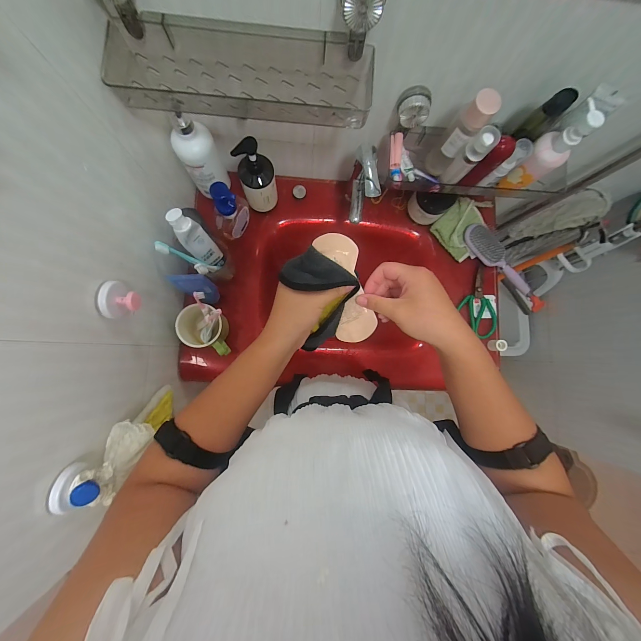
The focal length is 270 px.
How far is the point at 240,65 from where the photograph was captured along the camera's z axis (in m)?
0.412

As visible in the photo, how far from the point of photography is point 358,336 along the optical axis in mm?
372

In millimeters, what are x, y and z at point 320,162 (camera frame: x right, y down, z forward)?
(-1, -379, 649)

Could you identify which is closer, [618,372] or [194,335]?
[194,335]

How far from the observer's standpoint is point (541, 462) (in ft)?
0.963

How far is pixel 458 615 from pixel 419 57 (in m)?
0.612

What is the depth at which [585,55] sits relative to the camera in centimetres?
39.5

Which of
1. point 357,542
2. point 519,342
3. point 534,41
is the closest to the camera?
point 357,542

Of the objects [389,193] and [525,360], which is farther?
[525,360]

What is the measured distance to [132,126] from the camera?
1.410 ft

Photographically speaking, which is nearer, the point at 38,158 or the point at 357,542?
the point at 357,542

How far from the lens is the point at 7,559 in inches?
10.75

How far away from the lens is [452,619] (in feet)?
0.465

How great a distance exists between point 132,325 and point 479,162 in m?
0.668

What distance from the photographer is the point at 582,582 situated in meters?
0.154

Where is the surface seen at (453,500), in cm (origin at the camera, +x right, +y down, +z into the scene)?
(9.9, 13.4, 20.1)

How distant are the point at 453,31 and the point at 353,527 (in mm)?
601

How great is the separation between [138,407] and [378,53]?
2.298ft

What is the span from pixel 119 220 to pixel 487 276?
0.803m

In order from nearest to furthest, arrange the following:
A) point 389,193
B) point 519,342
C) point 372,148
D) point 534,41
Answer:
1. point 534,41
2. point 372,148
3. point 389,193
4. point 519,342

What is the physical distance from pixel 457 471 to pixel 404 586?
0.098m

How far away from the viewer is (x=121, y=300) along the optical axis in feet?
1.320

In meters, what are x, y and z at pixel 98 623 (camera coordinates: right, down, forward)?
(-0.101, 0.138, 0.123)
